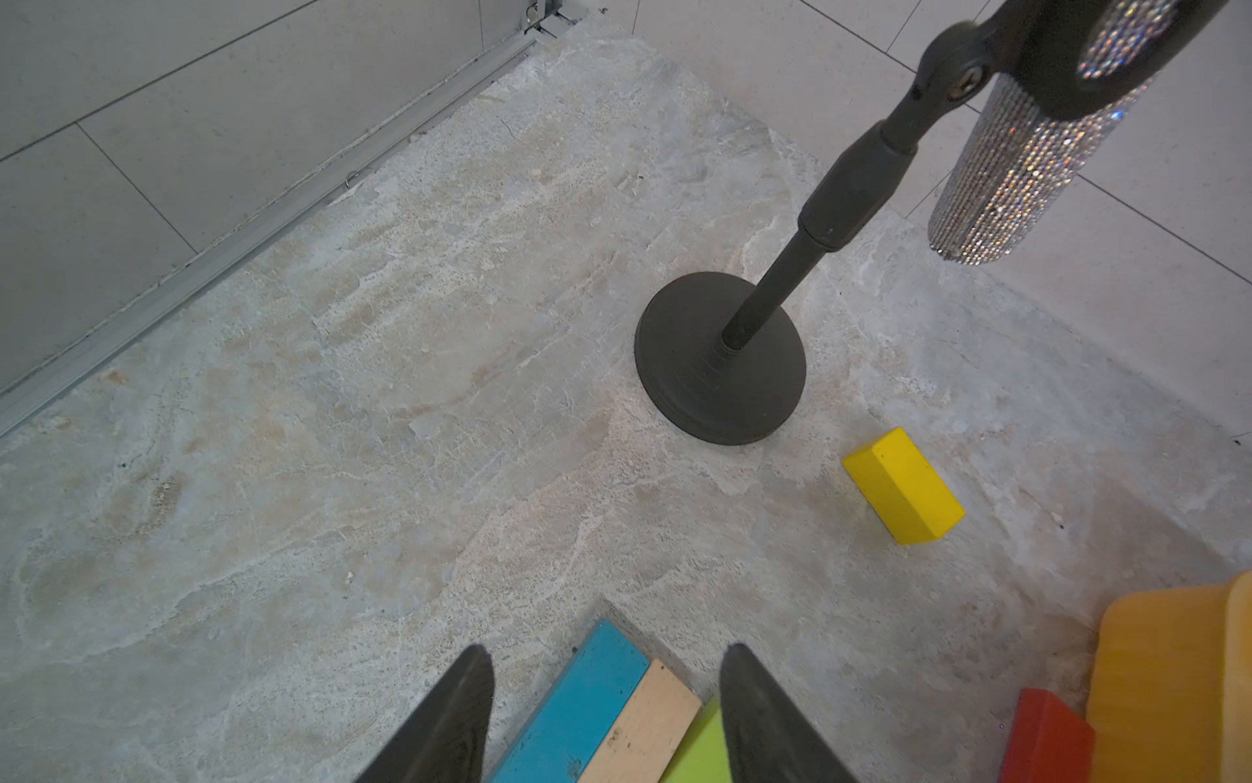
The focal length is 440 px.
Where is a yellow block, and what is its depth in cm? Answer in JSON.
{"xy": [915, 504], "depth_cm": 24.2}
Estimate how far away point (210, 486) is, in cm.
20.8
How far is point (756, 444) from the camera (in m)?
0.27
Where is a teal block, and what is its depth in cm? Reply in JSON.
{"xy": [571, 721], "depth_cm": 18.9}
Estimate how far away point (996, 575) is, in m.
0.26
